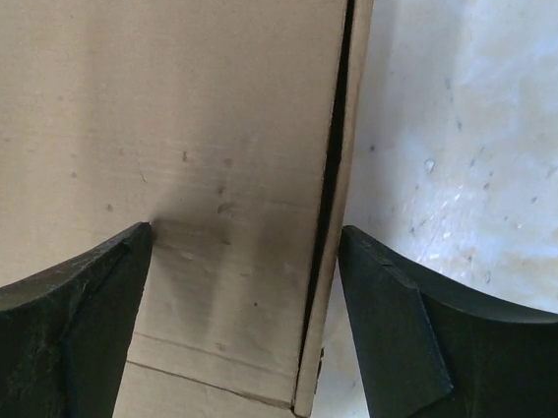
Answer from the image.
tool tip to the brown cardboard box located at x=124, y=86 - 0.07 metres
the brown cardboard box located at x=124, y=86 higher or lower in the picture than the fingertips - higher
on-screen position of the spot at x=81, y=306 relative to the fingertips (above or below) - below
